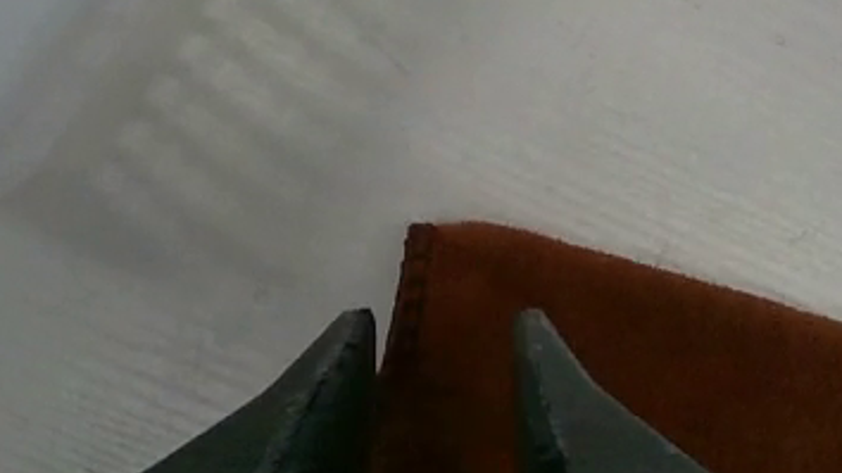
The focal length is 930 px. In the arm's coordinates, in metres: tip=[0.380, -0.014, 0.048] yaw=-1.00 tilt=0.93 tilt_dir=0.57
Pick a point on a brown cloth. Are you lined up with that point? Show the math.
Brown cloth: pixel (817, 412)
Going straight down, the gripper lands at: (452, 317)
Error right in the image ≈ 0.072 m
Error up in the image ≈ -0.019 m
Image right, in the arm's axes = (cos(yaw), sin(yaw)) = (cos(-1.00), sin(-1.00)) = (0.540, -0.841)
Image up, in the arm's axes = (-sin(yaw), cos(yaw)) = (0.841, 0.540)
Move = error right * image right + error up * image up = 0.072 * (0.540, -0.841) + (-0.019) * (0.841, 0.540) = (0.023, -0.071) m
New position = tip + move = (0.380, -0.014) + (0.023, -0.071) = (0.403, -0.085) m
Length of the move = sqrt(0.023^2 + (-0.071)^2) = 0.075 m
Lined up (within 0.02 m)? 0.075 >= 0.02, so no
